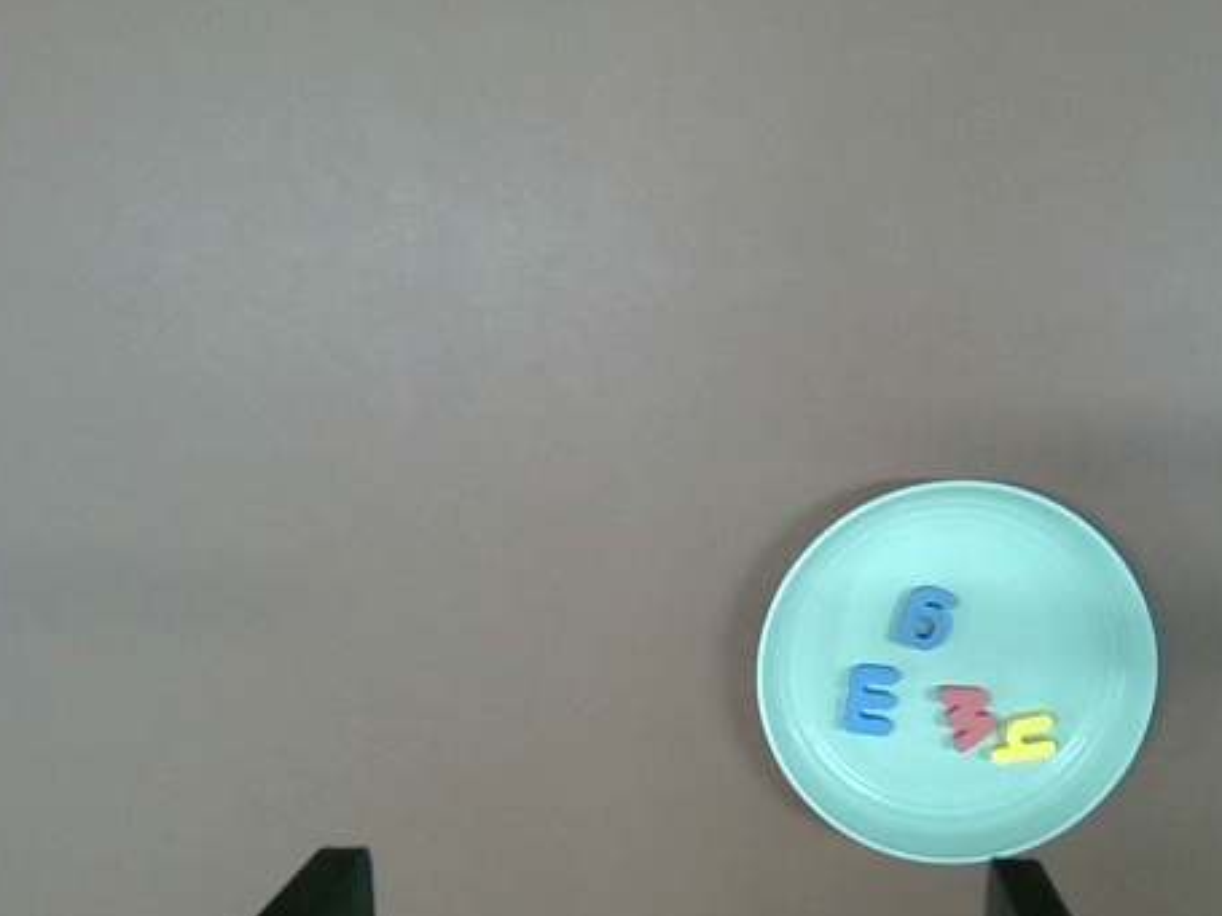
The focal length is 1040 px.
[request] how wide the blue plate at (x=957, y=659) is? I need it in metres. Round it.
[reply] I'd estimate 0.20 m.
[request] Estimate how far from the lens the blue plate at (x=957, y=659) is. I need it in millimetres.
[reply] 541 mm, roughly.
